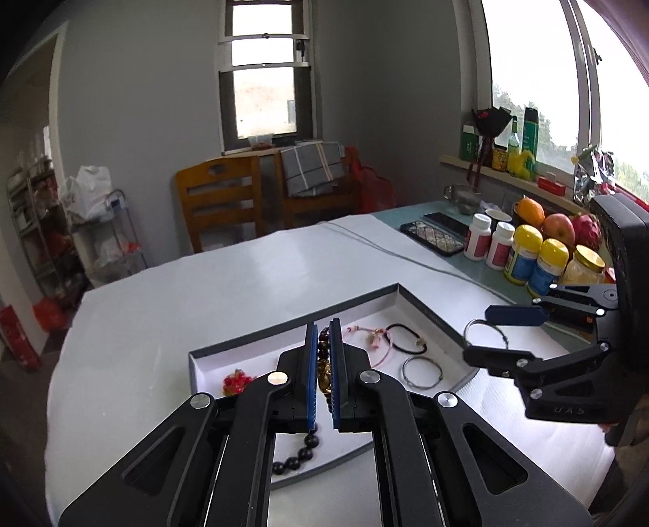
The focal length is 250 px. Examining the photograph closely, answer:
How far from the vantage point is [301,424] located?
65 mm

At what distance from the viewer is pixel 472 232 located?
1.456ft

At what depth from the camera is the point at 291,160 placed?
107.9 centimetres

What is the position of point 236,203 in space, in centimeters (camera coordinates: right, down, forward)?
(-43.2, -31.9, 115.0)

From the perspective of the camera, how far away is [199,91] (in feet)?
2.762

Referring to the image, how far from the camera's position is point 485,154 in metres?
0.753

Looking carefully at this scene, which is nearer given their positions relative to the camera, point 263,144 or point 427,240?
point 427,240

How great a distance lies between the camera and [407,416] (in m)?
0.059

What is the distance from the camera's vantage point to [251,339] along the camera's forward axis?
275 mm

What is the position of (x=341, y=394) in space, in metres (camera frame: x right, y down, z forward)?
(0.005, 0.041, 0.074)

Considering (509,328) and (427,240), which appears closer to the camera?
(509,328)

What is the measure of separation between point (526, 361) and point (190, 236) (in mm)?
1285

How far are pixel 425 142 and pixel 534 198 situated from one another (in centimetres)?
57.2

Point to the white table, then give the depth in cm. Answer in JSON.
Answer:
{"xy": [227, 284], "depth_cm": 42.6}

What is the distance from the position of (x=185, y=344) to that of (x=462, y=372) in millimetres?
368

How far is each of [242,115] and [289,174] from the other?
45.1 centimetres

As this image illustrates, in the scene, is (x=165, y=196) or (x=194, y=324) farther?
(x=165, y=196)

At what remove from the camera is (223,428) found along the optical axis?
6.2 centimetres
